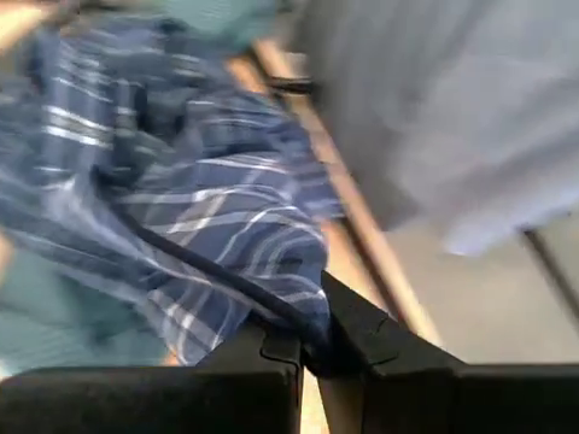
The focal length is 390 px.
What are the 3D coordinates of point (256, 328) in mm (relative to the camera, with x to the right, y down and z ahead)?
(-6, 20, 68)

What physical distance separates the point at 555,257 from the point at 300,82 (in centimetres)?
148.1

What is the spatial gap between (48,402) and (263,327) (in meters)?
0.04

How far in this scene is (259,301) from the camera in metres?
0.08

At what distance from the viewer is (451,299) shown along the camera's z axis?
1.39 meters

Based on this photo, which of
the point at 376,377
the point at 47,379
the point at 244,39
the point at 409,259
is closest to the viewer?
the point at 47,379

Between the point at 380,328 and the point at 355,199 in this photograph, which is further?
the point at 355,199

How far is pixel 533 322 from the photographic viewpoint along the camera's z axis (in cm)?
146.0

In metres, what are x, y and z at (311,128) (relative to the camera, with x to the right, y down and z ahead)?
(0.029, -0.118, 0.523)

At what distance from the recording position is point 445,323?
1366 mm

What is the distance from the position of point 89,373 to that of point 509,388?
0.04 metres

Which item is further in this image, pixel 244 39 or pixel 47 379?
pixel 244 39

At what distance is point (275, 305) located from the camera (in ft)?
0.25

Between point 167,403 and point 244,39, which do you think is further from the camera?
point 244,39

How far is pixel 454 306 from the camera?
4.558 ft

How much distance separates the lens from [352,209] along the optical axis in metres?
0.51

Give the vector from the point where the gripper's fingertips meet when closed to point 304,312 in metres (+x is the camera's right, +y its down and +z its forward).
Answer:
(-0.002, 0.000, -0.033)

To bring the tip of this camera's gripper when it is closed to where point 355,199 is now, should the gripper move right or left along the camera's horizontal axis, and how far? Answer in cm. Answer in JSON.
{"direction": "right", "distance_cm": 8.1}

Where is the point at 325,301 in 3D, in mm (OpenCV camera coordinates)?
(7, 18, 82)

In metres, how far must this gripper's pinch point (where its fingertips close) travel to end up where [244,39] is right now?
0.47

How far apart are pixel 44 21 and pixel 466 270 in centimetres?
142.0

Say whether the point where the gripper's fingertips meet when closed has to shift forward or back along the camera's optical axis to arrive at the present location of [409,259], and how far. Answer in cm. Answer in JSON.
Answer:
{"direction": "forward", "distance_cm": 128.0}

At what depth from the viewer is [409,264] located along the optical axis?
4.545 feet

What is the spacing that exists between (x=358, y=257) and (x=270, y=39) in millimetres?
313

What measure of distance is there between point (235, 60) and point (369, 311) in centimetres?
50.5

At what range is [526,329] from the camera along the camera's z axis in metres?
1.45

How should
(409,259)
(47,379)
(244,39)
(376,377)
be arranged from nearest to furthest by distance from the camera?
(47,379) → (376,377) → (244,39) → (409,259)
